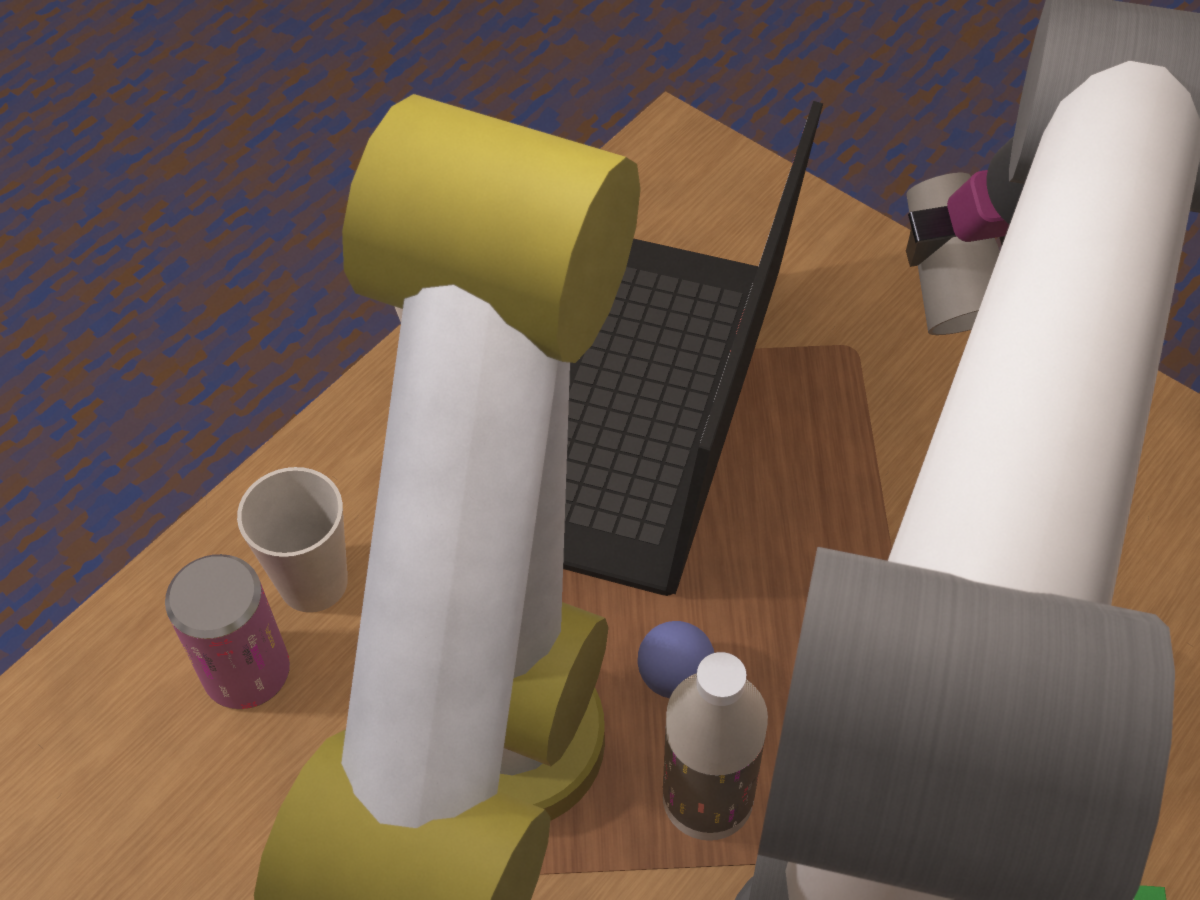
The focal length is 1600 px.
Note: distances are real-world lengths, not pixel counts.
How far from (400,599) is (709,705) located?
30.4cm

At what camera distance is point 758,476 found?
50.90 inches

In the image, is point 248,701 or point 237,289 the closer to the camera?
point 248,701

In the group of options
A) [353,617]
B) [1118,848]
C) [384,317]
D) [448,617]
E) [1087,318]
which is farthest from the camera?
[384,317]

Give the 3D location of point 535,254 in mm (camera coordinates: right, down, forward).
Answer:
(-29, -87, 716)

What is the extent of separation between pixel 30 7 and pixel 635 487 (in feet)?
6.340

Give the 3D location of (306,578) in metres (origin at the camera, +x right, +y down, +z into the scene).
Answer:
(-0.215, 0.094, 1.175)

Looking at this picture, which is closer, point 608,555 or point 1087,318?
point 1087,318

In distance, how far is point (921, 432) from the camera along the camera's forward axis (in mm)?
1317

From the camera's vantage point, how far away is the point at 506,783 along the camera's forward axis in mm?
1113

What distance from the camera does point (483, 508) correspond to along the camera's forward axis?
2.443ft

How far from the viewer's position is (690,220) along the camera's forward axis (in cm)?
145.0

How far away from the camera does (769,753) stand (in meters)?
1.160

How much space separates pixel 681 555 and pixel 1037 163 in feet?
1.466

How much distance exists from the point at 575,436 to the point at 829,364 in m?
0.229

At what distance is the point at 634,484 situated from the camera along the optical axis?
1275 mm

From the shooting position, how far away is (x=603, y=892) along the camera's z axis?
1106 mm
